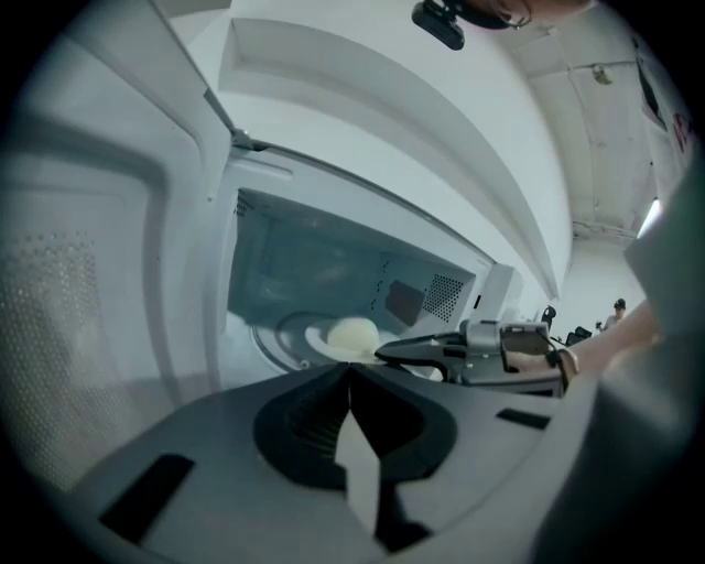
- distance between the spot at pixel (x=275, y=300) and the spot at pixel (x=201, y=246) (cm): 28.4
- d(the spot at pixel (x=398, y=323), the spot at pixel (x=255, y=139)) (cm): 34.0
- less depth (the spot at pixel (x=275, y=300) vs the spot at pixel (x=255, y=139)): spot at pixel (x=255, y=139)
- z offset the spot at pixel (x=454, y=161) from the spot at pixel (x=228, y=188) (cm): 43.6
